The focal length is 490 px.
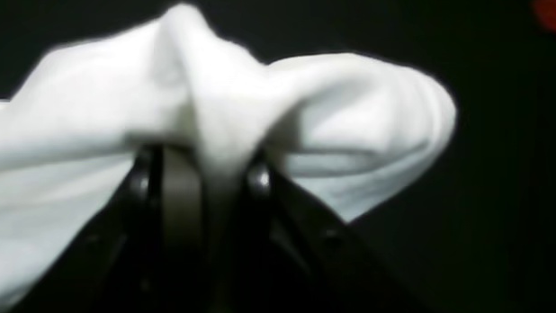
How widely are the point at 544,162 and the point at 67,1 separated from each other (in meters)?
0.339

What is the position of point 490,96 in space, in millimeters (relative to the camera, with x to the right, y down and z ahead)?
(150, -43, 377)

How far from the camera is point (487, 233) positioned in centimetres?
33.4

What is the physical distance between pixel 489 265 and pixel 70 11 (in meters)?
0.304

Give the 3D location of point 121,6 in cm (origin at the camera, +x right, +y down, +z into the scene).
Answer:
(-10.0, -9.5, 30.5)

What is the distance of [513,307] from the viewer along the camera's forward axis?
0.321 meters

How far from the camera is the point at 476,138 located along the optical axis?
1.176 ft

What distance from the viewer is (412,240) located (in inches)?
12.39

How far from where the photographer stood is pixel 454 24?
1.286ft

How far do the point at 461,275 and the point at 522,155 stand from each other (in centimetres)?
10.5

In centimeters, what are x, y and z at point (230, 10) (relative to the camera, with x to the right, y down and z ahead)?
(-3.3, -9.8, 33.1)

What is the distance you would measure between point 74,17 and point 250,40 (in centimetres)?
11.3

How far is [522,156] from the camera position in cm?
36.6

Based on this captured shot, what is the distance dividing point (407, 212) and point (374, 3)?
157 millimetres

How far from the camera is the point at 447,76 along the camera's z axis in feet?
1.213

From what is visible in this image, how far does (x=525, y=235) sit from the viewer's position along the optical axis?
343 mm

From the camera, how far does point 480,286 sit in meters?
0.318

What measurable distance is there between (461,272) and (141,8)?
0.259 m
